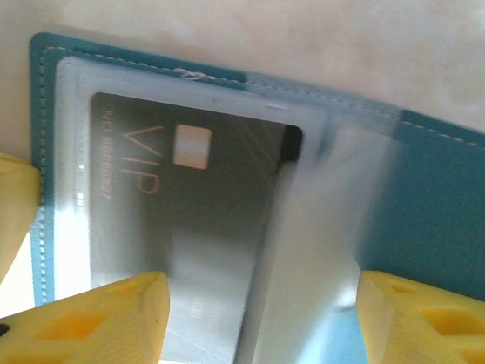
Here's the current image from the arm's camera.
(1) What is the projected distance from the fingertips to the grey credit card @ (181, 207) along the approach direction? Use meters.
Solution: About 0.011 m
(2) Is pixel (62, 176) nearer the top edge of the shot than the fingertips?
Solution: Yes
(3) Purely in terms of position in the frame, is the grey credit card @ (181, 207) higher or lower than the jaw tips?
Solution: Higher
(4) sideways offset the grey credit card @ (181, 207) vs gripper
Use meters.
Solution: 0.022 m left
